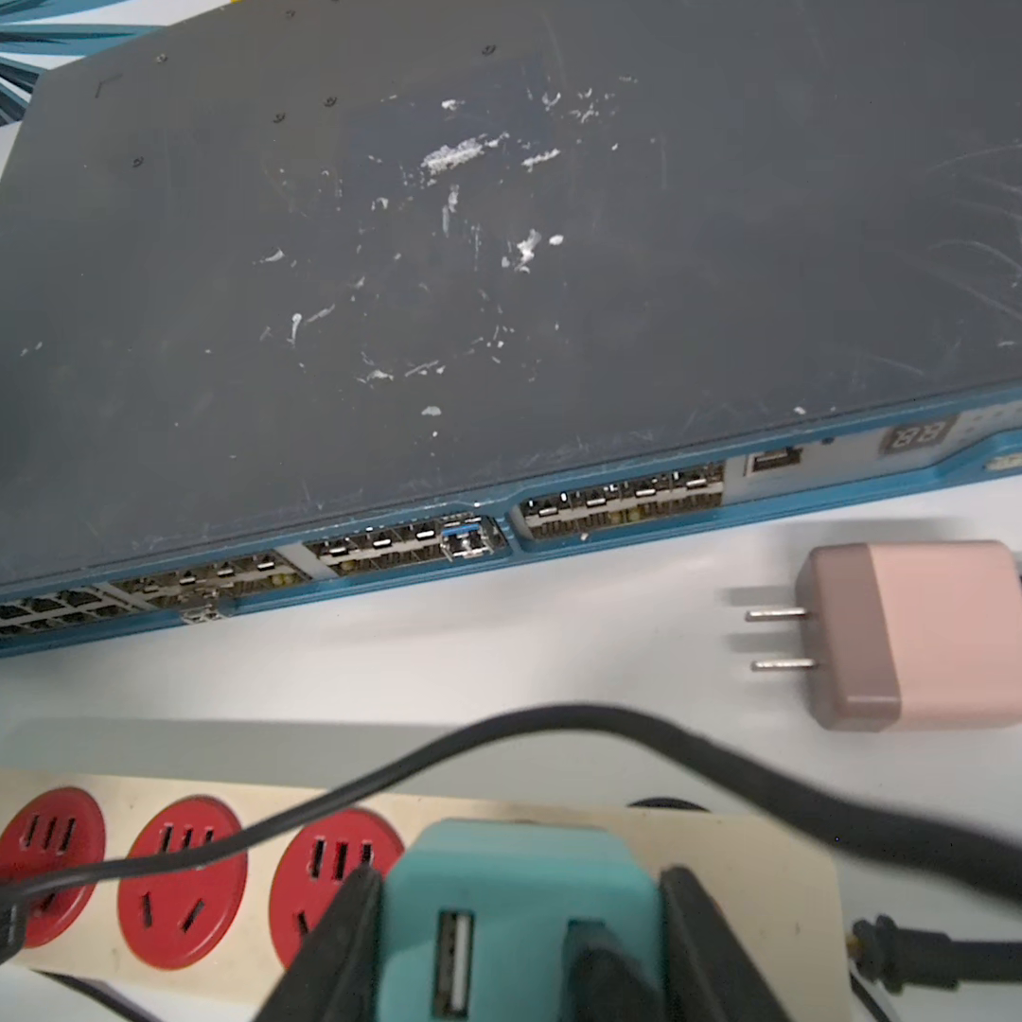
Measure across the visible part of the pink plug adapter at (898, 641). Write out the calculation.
True size ≈ 4.1 cm
Edges: (897, 544), (900, 729)
Size in the image = √((900 - 897)² + (729 - 544)²) = 185 px
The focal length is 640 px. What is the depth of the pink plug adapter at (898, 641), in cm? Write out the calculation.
Depth = focal length · true size / size in the image = 640 · 4.1 / 185 = 14.2 cm
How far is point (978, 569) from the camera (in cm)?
15.3
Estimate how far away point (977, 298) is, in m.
0.16
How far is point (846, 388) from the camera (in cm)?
16.0
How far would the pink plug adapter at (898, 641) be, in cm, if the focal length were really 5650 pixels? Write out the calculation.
Depth = focal length · true size / size in the image = 5650 · 4.1 / 185 = 125.2 cm
